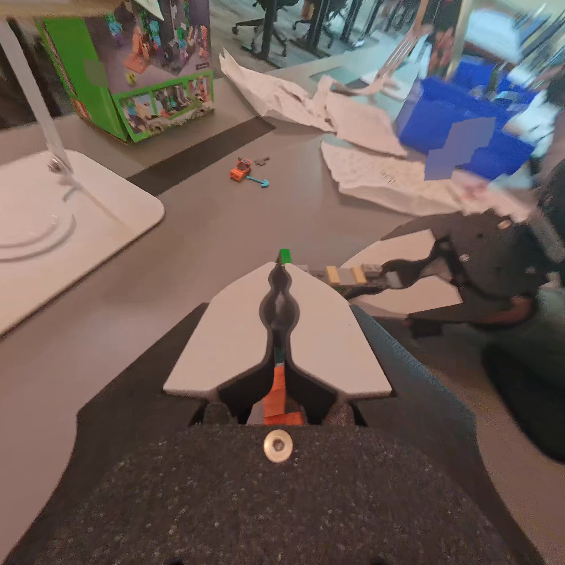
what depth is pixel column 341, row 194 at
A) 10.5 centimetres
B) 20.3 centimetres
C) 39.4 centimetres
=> C
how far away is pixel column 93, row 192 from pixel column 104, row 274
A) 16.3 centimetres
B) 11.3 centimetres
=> B
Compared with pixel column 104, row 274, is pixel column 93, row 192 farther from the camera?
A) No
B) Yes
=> B
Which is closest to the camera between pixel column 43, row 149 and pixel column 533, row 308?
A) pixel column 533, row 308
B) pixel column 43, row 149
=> A
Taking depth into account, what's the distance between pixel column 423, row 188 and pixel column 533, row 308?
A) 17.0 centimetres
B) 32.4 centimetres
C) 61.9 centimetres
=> B
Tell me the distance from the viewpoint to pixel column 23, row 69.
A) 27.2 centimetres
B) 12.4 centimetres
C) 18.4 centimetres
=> C
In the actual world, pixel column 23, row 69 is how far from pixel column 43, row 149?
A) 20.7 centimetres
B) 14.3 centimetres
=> B
